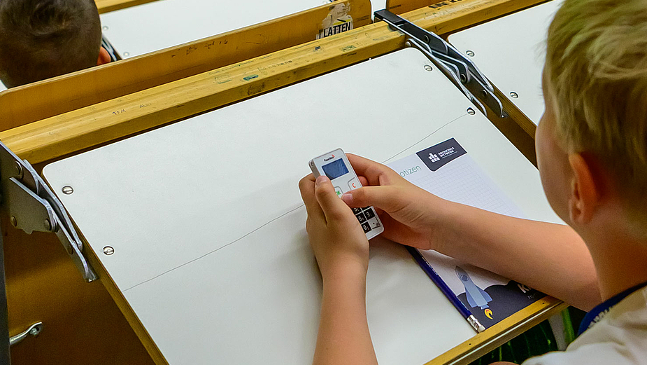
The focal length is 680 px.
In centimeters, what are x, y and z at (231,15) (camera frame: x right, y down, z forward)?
(-25, -45, 184)

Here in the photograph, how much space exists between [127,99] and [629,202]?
0.77 metres

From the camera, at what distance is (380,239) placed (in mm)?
1049

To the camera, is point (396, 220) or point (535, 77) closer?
point (396, 220)

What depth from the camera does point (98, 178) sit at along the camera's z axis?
0.99 m

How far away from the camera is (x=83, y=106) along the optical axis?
112cm

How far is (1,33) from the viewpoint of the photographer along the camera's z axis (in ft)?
4.29

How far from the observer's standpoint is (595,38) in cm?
67

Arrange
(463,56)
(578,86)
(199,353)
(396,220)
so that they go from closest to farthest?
(578,86) < (199,353) < (396,220) < (463,56)

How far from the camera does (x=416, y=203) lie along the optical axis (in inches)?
39.6

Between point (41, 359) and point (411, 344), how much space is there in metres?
0.77

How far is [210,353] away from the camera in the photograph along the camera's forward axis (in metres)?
0.88

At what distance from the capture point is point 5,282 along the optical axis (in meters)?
1.11

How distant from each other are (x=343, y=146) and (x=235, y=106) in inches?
7.7

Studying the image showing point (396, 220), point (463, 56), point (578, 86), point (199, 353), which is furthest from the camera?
point (463, 56)

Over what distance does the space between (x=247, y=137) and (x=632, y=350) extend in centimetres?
65

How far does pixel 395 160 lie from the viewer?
3.74 feet

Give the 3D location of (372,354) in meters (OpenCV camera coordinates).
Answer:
(0.06, 0.22, 0.86)

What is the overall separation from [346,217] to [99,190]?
0.36 metres

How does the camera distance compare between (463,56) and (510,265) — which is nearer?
(510,265)

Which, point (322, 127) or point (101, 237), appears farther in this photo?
point (322, 127)

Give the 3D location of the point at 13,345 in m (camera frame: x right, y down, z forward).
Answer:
(-0.55, 0.29, 1.21)

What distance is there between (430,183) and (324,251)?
251 mm
